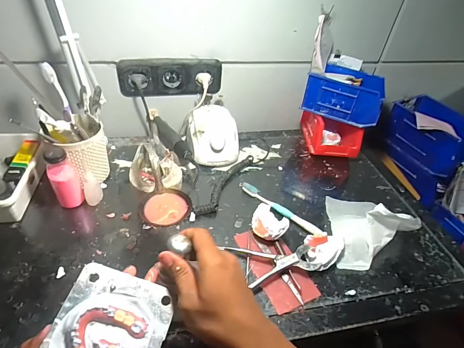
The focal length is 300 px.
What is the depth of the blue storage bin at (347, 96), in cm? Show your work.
Opposite edges: (306, 85), (382, 105)
Actual size ≈ 17.5 cm
Size in the image = √((382 − 306)² + (105 − 85)²) = 79 px
Depth = focal length × actual size / size in the image = 300 × 17.5 / 79 = 66.5 cm
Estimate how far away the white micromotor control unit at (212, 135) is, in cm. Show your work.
Opposite edges: (212, 104), (212, 166)
Actual size ≈ 13.9 cm
Size in the image = 166 − 104 = 62 px
Depth = focal length × actual size / size in the image = 300 × 13.9 / 62 = 67.3 cm
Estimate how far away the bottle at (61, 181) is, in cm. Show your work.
Opposite edges: (49, 146), (76, 207)
Actual size ≈ 11.2 cm
Size in the image = √((76 − 49)² + (207 − 146)²) = 67 px
Depth = focal length × actual size / size in the image = 300 × 11.2 / 67 = 50.1 cm
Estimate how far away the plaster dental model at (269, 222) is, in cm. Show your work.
Opposite edges: (253, 212), (284, 234)
Actual size ≈ 6.4 cm
Size in the image = √((284 − 253)² + (234 − 212)²) = 38 px
Depth = focal length × actual size / size in the image = 300 × 6.4 / 38 = 50.5 cm
